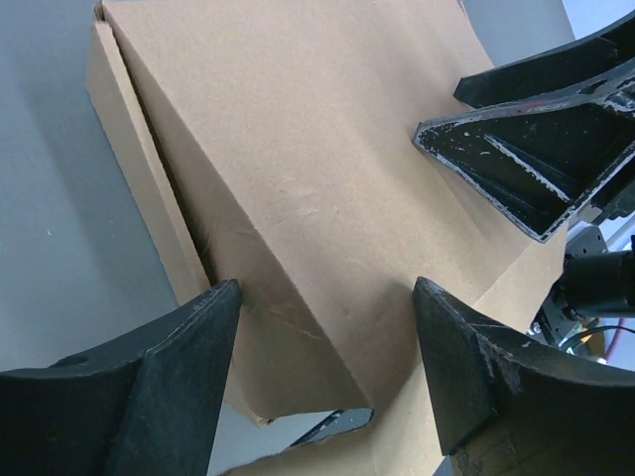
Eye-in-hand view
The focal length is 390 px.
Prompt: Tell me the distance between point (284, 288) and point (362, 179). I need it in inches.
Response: 2.6

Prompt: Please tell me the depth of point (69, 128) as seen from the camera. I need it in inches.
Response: 7.9

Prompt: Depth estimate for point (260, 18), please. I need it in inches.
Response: 7.3

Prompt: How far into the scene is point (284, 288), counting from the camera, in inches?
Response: 5.3

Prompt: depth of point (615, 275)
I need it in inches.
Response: 13.4

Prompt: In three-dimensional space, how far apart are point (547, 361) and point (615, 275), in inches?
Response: 13.7

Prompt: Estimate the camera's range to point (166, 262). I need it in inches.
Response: 7.8

